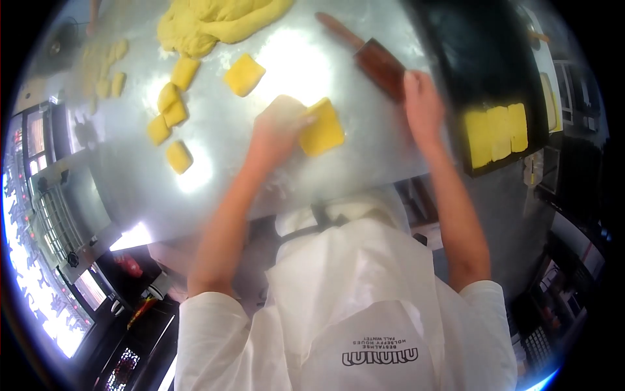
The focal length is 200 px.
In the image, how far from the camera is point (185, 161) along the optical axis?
0.426 meters

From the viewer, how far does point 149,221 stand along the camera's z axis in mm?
814

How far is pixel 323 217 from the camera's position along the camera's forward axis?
1.229 feet

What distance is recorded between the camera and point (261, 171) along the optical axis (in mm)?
295

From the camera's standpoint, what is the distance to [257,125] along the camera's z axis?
0.939ft
